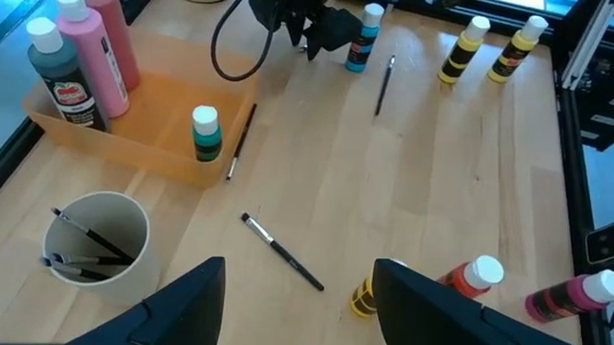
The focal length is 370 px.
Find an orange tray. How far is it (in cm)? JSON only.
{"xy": [183, 80], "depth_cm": 56.3}
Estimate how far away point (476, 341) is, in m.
0.062
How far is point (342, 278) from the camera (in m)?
0.432
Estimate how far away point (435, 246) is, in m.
0.459
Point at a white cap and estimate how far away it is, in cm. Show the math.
Pixel: (44, 32)
Opposite edges: (32, 41), (57, 29)
Size in pixels = √((57 − 32)² + (41 − 29)²) = 28 px
True size ≈ 2.8 cm
Distance from the camera = focal length × true size ÷ size in pixels = 370 × 2.8 ÷ 28 = 37.0 cm
